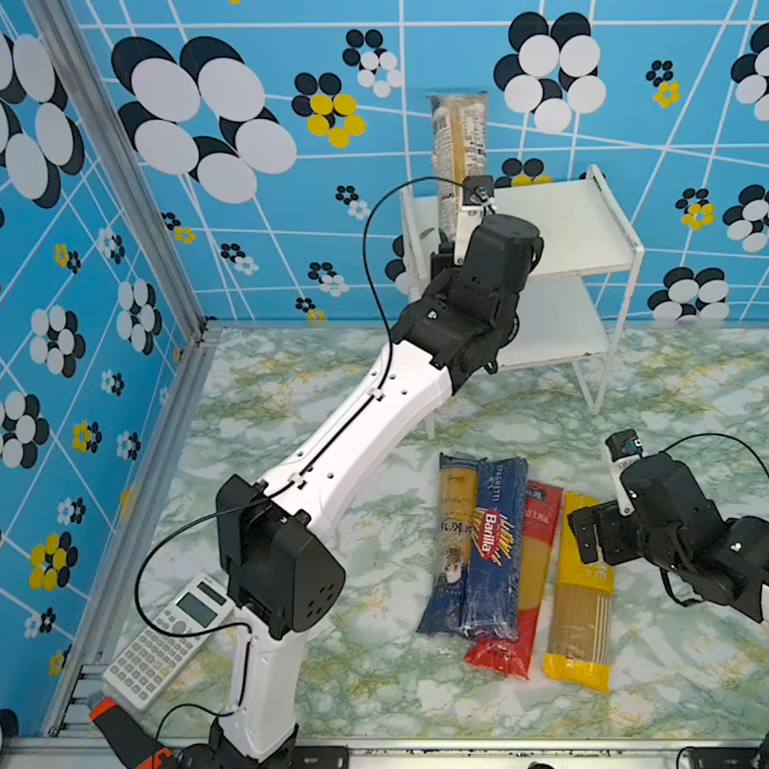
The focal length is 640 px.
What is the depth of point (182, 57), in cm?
88.3
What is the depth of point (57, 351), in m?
0.867
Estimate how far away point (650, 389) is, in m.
1.133
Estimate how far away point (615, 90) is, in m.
0.930
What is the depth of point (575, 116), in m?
0.958
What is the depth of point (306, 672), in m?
0.838
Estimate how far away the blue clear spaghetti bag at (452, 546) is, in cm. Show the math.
Physical span: about 27.1 cm
Endpoints: (440, 636), (463, 455)
Span in the image = sqrt((463 - 440)^2 + (636 - 455)^2) = 182 px
Depth = focal length * physical span / span in the image = 640 * 27.1 / 182 = 95.3 cm
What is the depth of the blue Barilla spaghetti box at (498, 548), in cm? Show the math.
Physical span: about 26.8 cm
Endpoints: (493, 639), (503, 457)
Span in the image = sqrt((503 - 493)^2 + (639 - 457)^2) = 182 px
Depth = focal length * physical span / span in the image = 640 * 26.8 / 182 = 94.2 cm
